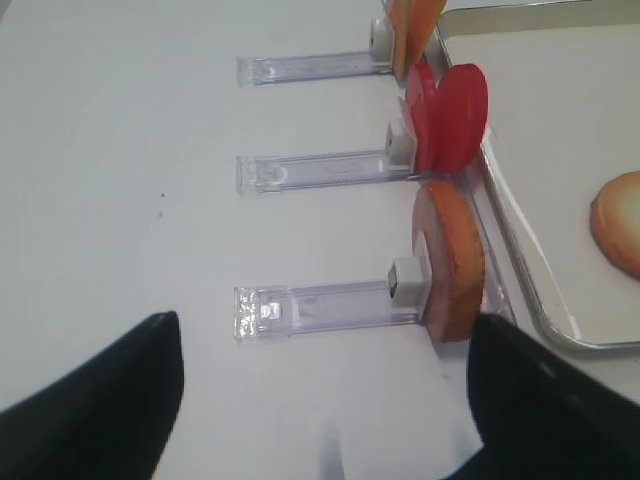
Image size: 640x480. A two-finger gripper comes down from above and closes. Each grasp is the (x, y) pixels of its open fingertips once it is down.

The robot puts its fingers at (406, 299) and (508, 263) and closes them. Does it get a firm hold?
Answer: Yes

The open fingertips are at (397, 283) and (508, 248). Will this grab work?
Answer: Yes

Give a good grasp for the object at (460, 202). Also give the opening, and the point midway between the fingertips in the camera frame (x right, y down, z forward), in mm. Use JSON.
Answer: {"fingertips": [[392, 257], [509, 252]], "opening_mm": 67, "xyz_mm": [75, 21, 284]}

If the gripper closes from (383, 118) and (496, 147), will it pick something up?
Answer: Yes

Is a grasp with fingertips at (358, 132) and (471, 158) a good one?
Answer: No

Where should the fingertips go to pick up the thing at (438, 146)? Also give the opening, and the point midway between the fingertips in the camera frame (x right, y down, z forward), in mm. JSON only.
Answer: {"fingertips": [[382, 104], [496, 110]], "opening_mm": 86, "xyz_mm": [90, -85, 378]}

